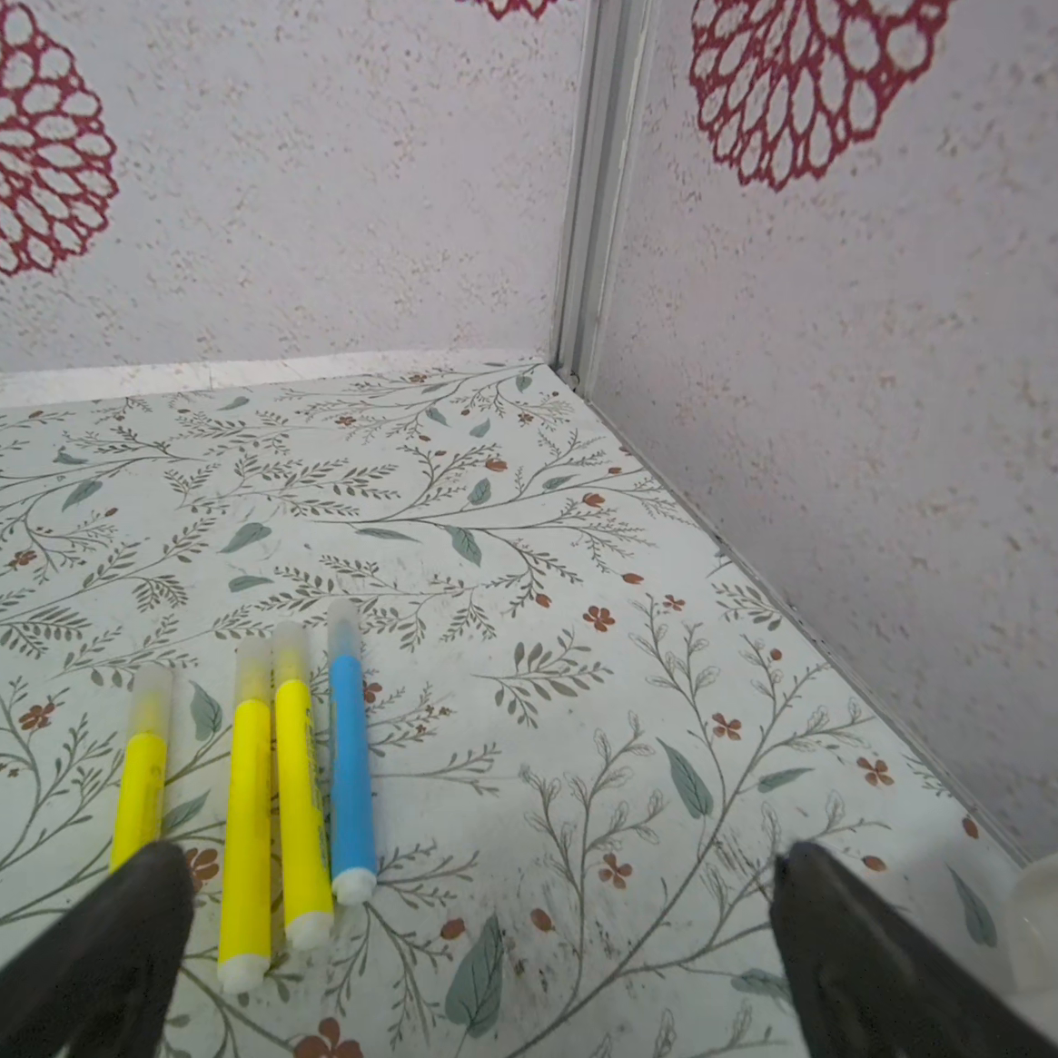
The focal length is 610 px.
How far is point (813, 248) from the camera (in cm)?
36.1
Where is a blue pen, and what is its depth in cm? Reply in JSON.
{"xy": [355, 830], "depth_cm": 22.3}
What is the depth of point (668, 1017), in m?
0.197
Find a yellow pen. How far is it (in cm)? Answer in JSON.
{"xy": [301, 807], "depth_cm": 22.7}
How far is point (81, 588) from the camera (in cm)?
32.5
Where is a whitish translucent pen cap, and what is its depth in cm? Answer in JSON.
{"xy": [252, 648], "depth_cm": 29.0}
